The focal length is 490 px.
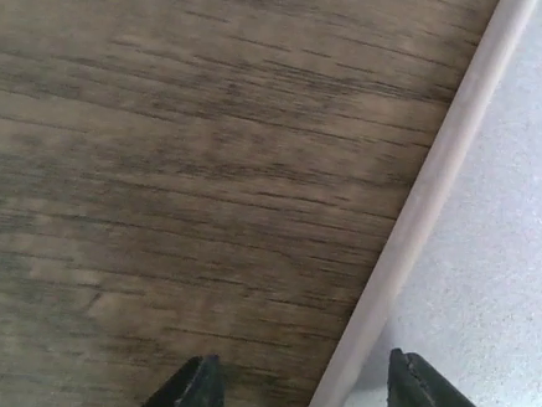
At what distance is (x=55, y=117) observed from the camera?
0.092 metres

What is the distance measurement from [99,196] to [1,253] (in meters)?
0.021

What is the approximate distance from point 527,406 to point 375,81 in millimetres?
79

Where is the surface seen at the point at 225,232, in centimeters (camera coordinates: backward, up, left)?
(-9.7, -0.6, 0.9)

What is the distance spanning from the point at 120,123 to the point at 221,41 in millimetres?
25

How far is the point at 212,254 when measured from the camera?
0.318 ft

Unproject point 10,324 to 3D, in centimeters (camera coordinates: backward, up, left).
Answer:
(-9.4, -2.3, 4.9)

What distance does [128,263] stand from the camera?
95 millimetres

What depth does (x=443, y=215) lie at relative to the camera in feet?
0.323

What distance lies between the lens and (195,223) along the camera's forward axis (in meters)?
0.096

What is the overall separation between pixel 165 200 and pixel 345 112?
40 millimetres

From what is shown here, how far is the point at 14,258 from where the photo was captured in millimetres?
93

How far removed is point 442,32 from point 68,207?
0.082m

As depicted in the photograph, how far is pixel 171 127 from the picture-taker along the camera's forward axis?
0.309 ft

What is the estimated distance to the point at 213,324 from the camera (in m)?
0.098

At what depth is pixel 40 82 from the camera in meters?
0.091

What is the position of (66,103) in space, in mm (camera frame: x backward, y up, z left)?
(-92, 18, 38)
